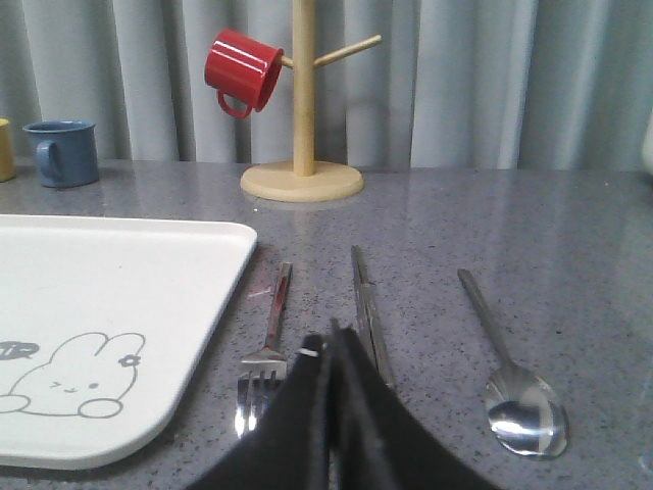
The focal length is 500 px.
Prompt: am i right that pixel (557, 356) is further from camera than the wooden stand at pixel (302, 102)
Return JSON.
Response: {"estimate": false}

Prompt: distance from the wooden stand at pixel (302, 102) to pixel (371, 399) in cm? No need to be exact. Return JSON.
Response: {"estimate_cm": 53}

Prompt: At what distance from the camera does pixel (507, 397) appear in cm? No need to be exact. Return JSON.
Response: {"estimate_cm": 25}

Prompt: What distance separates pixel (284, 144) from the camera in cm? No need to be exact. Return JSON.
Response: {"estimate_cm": 69}

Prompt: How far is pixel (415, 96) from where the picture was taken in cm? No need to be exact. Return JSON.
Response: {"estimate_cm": 66}

